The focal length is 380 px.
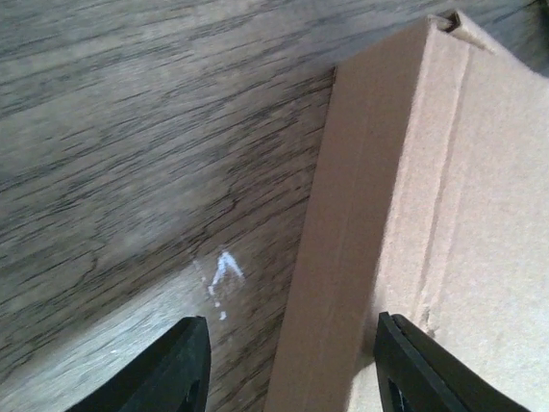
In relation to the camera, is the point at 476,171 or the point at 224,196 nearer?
the point at 476,171

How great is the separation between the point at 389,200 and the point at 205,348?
5.9 centimetres

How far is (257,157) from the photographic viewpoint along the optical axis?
13.0cm

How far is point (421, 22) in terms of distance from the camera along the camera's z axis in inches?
3.86

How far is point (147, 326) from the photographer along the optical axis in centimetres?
11.6

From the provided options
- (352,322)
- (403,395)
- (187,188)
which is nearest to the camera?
(403,395)

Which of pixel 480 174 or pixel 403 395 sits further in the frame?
pixel 480 174

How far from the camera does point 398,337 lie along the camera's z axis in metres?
0.077

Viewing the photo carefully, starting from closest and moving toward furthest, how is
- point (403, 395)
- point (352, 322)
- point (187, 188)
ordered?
1. point (403, 395)
2. point (352, 322)
3. point (187, 188)

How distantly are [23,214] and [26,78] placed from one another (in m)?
0.034

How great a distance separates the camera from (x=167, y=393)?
0.068m

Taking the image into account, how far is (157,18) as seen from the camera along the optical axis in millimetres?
110

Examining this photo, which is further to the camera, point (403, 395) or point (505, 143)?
point (505, 143)

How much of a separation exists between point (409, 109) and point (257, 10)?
65 mm

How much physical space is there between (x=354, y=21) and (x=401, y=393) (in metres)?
0.133

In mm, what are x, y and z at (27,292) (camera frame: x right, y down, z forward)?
(-64, 22, 100)

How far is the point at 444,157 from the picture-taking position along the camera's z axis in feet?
0.328

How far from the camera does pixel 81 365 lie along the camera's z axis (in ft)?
0.354

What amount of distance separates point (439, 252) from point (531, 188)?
41 millimetres

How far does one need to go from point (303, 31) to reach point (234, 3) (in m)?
0.028

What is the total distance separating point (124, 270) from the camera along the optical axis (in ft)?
0.366

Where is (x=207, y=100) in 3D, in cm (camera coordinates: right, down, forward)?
(-2.1, -3.3, 12.0)

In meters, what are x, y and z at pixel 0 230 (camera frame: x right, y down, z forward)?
(-0.068, 0.006, 0.096)
